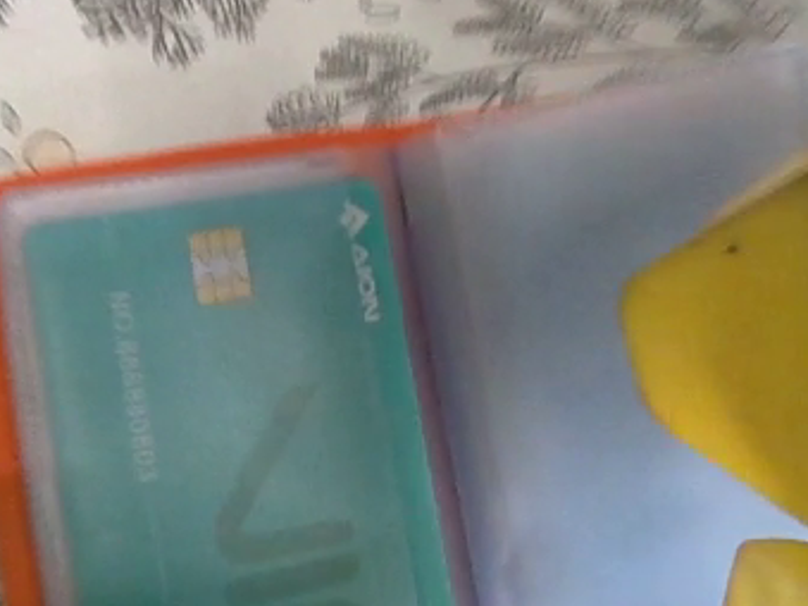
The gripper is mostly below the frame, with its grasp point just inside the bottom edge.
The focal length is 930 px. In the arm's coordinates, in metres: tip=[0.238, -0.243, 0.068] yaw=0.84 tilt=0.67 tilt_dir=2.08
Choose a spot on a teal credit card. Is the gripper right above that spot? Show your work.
Teal credit card: at (258, 576)
Where the gripper would land: (242, 545)
Error right in the image ≈ 0.003 m
Error up in the image ≈ -0.004 m
Image right, in the arm's axes = (cos(yaw), sin(yaw)) = (cos(0.84), sin(0.84)) = (0.667, 0.745)
Image up, in the arm's axes = (-sin(yaw), cos(yaw)) = (-0.745, 0.667)
Move = error right × image right + error up × image up = 0.003 × (0.667, 0.745) + (-0.004) × (-0.745, 0.667) = (0.005, 0.000) m
Target = tip + move = (0.238, -0.243) + (0.005, 0.000) = (0.243, -0.243) m
Length of the move = √(0.005² + 0.000²) = 0.005 m
Lined up (within 0.02 m)? 0.005 < 0.02, so yes
